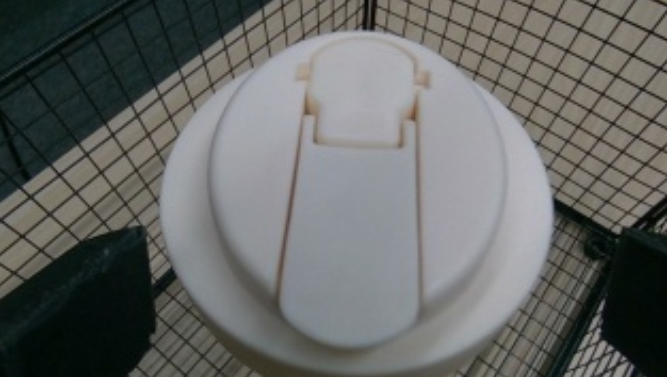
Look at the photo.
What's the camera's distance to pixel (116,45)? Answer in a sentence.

The camera is separated from pixel (116,45) by 1372 mm.

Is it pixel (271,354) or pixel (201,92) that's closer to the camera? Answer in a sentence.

In this photo, of pixel (271,354) and pixel (201,92), the one closer to the camera is pixel (271,354).

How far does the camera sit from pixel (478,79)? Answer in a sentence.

In this image, the depth of pixel (478,79) is roughly 367 mm.

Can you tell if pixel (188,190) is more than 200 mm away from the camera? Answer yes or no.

no

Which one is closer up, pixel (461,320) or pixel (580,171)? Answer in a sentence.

Looking at pixel (461,320) and pixel (580,171), what sits nearer the lens is pixel (461,320).

